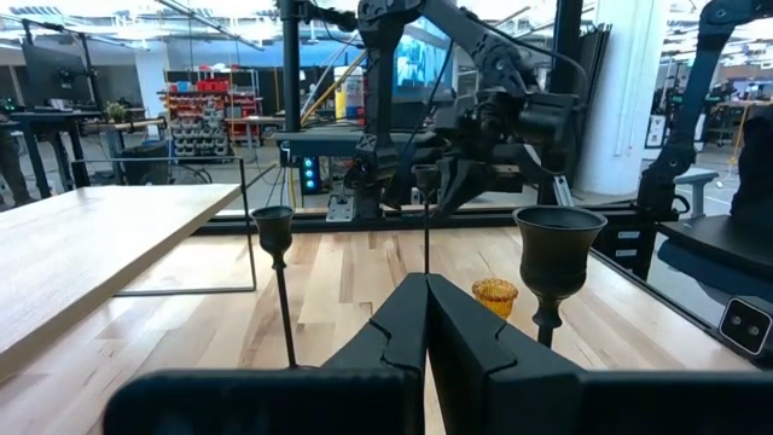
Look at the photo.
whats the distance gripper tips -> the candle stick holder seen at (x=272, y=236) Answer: 19.8 cm.
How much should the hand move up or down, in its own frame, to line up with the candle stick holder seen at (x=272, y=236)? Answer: Down 5.1 cm.
